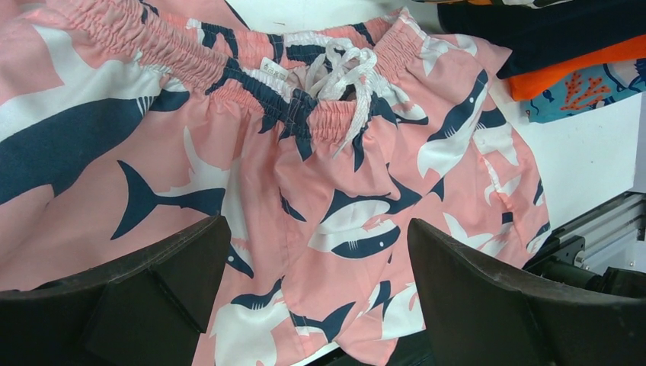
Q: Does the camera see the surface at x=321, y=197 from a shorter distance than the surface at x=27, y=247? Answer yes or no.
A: no
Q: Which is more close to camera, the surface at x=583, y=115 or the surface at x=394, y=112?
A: the surface at x=394, y=112
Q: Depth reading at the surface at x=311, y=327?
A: approximately 0.269 metres
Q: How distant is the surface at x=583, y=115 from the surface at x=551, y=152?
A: approximately 0.083 metres
